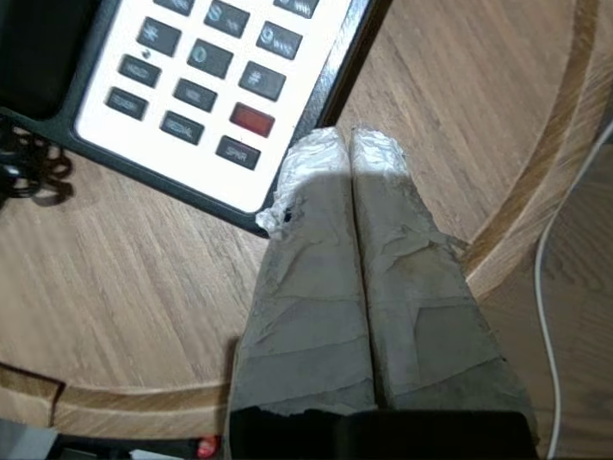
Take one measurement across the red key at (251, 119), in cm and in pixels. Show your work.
Real span: about 1.5 cm
Edges: (232, 111), (270, 128)
Span in the image = sqrt((270 - 232)^2 + (128 - 111)^2) = 42 px
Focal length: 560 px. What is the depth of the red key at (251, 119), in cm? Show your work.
Distance = focal length * real span / span in the image = 560 * 1.5 / 42 = 20.0 cm
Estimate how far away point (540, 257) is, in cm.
79.2
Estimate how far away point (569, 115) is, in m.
0.225
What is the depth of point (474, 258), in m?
0.223
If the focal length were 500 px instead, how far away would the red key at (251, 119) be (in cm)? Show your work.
Distance = focal length * real span / span in the image = 500 * 1.5 / 42 = 17.9 cm
